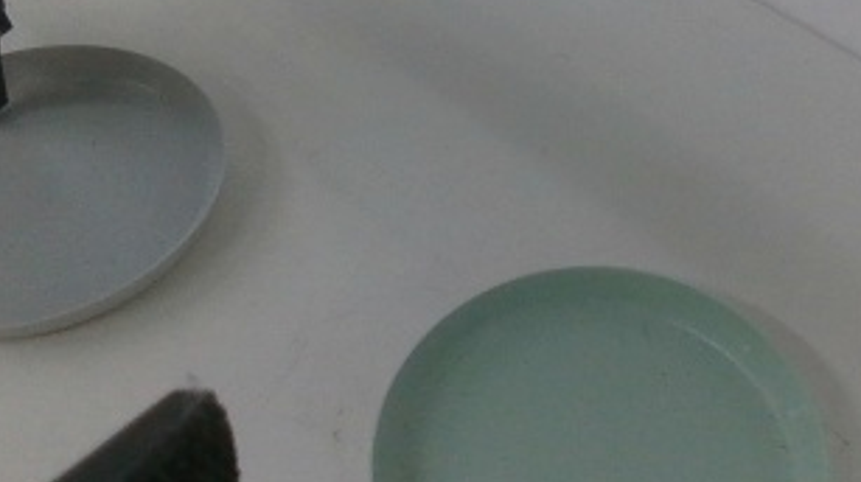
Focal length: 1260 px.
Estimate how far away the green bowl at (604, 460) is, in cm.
52.1
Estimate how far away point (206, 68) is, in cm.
69.5
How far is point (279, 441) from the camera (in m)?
0.539
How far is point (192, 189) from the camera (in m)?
0.634
